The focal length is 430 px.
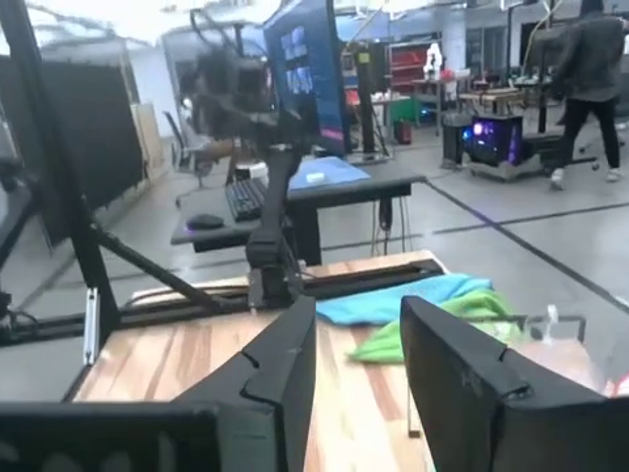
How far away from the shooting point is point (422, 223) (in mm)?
3897

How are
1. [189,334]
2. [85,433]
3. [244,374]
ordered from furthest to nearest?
1. [189,334]
2. [244,374]
3. [85,433]

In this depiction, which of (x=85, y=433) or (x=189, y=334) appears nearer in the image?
(x=85, y=433)

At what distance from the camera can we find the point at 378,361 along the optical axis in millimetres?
730

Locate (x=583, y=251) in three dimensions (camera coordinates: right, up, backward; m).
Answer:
(1.913, -0.107, -2.988)

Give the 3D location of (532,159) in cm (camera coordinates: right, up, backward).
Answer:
(250.4, 87.9, -485.0)

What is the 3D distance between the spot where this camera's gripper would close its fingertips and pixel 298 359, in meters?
0.040

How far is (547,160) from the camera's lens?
15.703 ft

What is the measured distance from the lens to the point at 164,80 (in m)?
5.005

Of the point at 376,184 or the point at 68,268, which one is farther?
the point at 68,268

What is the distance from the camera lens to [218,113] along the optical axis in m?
0.602

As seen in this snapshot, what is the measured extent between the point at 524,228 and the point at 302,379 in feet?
12.620

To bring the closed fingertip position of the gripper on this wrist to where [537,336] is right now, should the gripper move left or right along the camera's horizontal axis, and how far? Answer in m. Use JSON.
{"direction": "right", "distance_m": 0.259}

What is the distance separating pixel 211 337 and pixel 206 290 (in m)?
0.208

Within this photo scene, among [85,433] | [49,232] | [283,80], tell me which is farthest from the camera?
[49,232]

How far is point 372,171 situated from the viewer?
4.687 feet

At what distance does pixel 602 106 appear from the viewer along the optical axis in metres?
4.204

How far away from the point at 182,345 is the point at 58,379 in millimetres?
1900

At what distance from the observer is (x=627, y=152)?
5.149 metres

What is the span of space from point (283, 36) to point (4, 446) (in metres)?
1.520

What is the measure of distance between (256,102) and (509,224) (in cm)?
344.1

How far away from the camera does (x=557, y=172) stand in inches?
176.83

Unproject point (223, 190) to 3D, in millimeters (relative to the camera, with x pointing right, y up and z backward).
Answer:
(-368, 183, -1733)

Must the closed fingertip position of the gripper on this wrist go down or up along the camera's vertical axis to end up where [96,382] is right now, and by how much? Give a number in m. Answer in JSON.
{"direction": "down", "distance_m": 0.245}

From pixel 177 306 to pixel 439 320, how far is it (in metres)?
0.953

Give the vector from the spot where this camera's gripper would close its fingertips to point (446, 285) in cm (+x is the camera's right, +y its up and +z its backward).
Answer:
(26.2, -8.2, -77.1)
